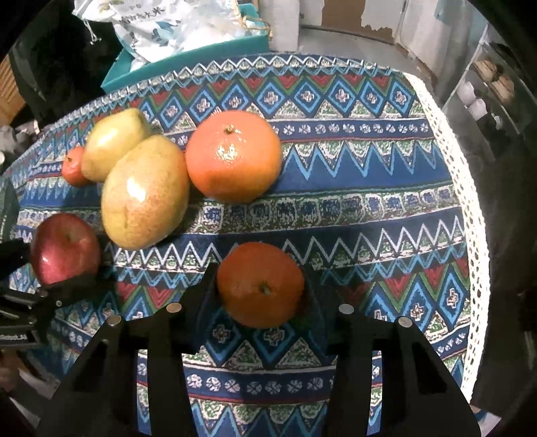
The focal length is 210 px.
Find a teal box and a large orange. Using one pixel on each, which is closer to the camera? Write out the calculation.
Teal box: pixel (118, 78), depth ~ 26.3 cm
Large orange: pixel (260, 282), depth ~ 8.7 cm
Comparison: 8.7 < 26.3
Closer: large orange
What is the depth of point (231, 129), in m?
0.113
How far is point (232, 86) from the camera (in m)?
0.186
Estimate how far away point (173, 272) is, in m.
0.146
